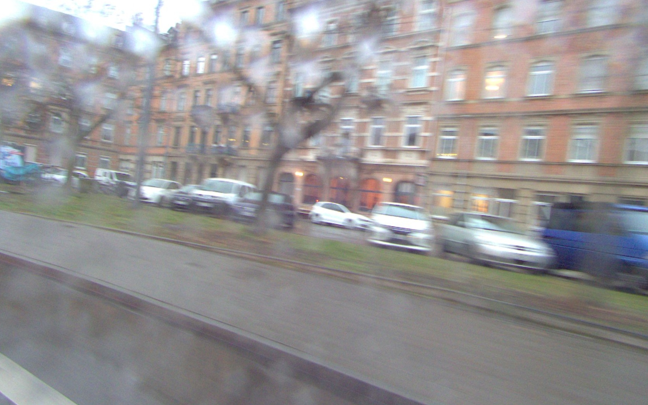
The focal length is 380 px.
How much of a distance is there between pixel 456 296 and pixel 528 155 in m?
18.2

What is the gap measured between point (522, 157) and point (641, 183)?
539 cm

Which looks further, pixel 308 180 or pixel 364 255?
pixel 308 180

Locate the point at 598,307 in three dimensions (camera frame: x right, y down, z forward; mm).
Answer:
(4064, 1503, 5495)

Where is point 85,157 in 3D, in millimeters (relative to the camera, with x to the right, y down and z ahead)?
(-28427, -5140, 45910)

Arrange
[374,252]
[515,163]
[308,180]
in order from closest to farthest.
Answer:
[374,252] → [515,163] → [308,180]

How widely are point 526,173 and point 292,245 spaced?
54.0 ft

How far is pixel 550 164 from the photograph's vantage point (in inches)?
784

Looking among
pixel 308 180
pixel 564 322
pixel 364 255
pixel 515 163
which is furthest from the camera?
pixel 308 180

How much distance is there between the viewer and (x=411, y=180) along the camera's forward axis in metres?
24.5

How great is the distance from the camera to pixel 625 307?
6.04 meters

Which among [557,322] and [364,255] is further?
[364,255]

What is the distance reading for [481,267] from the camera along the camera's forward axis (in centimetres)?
882

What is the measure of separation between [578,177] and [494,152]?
14.3 ft

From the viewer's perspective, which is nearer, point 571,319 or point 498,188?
point 571,319

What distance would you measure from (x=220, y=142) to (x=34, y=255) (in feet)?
99.3

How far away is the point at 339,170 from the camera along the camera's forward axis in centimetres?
2782

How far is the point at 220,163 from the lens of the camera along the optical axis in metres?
35.5

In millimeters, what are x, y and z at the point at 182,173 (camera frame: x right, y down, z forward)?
(-14517, -2822, 39303)

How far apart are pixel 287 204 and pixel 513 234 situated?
8.19 m

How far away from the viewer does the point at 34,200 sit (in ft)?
51.6

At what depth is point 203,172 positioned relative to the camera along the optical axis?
122 ft

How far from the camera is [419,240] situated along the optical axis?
33.7 feet
